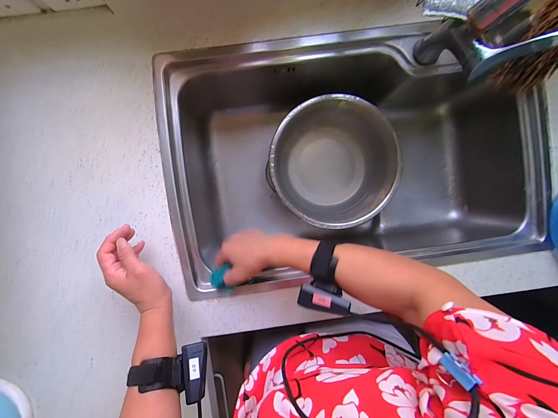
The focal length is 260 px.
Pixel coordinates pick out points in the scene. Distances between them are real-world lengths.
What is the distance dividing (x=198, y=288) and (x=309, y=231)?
0.346 metres

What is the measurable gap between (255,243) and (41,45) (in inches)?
19.78

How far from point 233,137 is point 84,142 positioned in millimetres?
321

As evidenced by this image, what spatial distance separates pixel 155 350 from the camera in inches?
13.76

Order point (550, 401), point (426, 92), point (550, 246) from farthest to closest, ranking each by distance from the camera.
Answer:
point (426, 92) → point (550, 246) → point (550, 401)

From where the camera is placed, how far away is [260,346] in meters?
0.624

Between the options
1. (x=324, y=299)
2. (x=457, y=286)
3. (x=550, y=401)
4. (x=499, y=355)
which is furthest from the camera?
(x=324, y=299)

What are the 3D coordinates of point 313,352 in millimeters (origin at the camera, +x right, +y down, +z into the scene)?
(55, 229, 425)

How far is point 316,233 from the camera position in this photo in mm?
728

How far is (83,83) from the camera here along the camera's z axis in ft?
1.504

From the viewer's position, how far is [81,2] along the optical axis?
1.346 ft

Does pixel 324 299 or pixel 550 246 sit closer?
pixel 324 299

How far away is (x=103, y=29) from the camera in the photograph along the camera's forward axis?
0.442m

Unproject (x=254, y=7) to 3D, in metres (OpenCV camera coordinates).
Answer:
(-0.042, -0.341, 0.443)

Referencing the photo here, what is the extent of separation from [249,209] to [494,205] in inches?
22.20

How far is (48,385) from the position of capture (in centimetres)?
47.9

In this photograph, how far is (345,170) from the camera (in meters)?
0.693

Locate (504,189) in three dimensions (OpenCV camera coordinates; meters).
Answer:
(0.470, -0.040, 0.559)

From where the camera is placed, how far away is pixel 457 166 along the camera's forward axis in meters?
0.662

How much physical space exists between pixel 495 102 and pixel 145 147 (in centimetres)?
69.9

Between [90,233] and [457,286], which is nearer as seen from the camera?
[457,286]

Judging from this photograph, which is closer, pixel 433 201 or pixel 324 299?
pixel 324 299

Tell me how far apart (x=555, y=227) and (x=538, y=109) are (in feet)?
0.709
